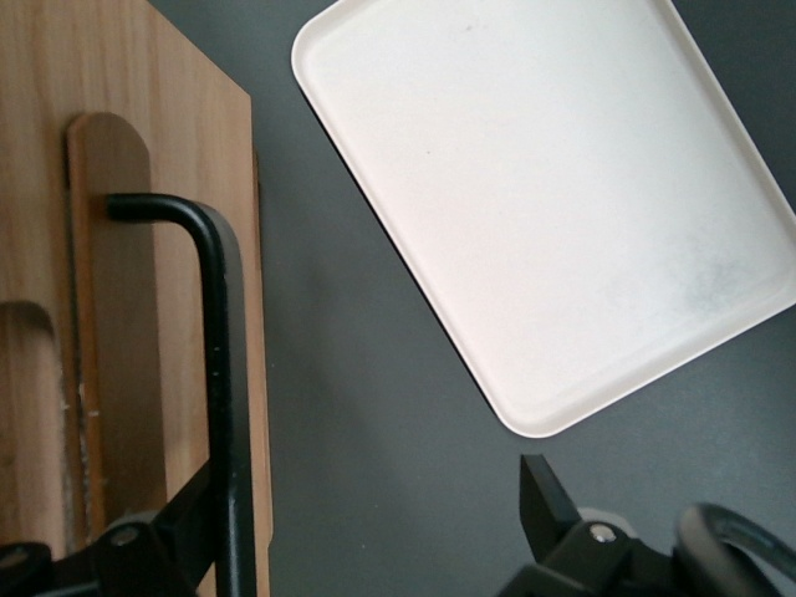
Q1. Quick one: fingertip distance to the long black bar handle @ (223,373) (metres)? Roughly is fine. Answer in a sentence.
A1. The long black bar handle @ (223,373) is located 0.06 meters from the end effector's fingertips.

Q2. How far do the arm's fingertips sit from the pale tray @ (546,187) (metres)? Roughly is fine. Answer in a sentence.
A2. The pale tray @ (546,187) lies roughly 0.29 meters from the fingertips.

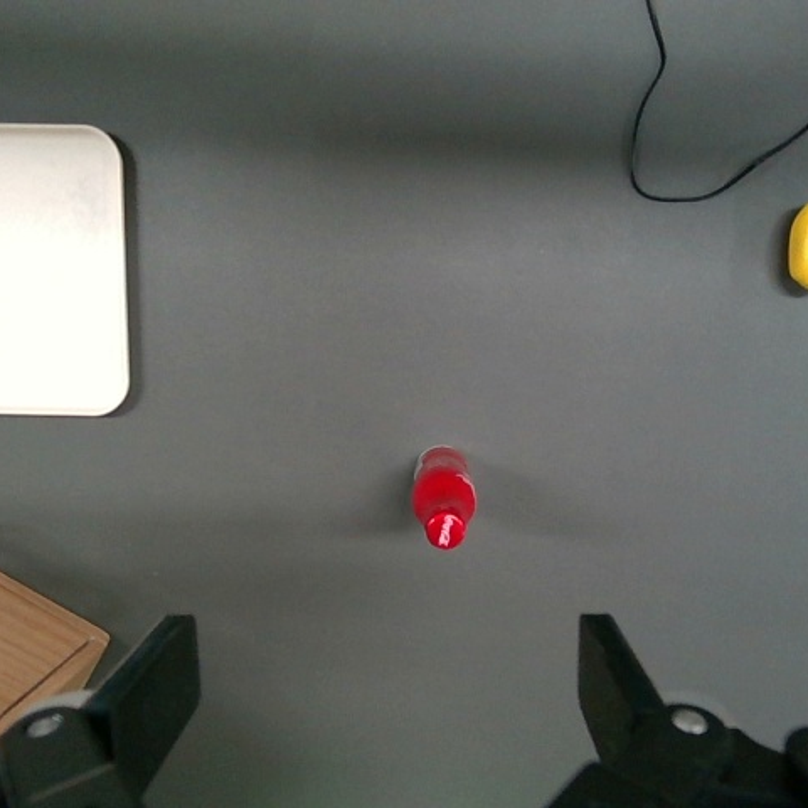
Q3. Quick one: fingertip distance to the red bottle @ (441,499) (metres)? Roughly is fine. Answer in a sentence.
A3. The red bottle @ (441,499) is located 0.32 meters from the end effector's fingertips.

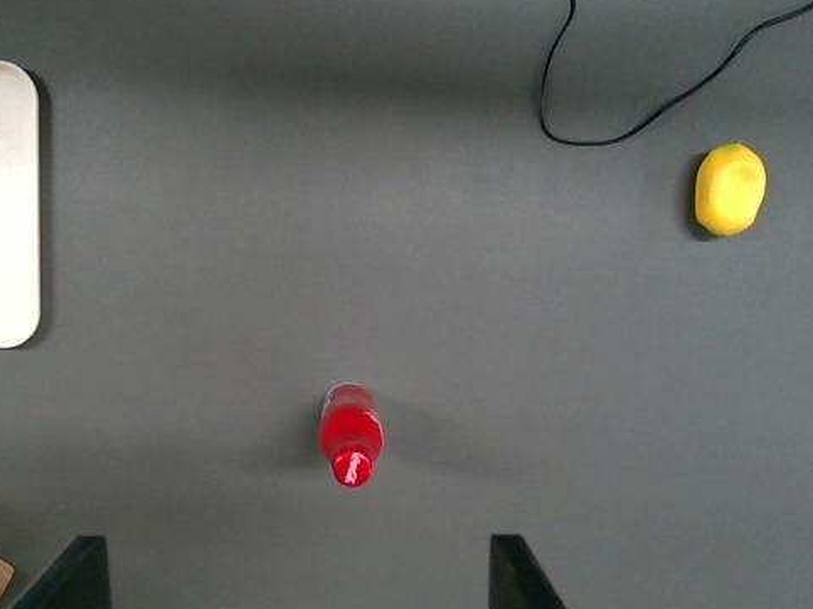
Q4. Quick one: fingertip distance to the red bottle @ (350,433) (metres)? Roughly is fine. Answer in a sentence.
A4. The red bottle @ (350,433) is located 0.33 meters from the end effector's fingertips.

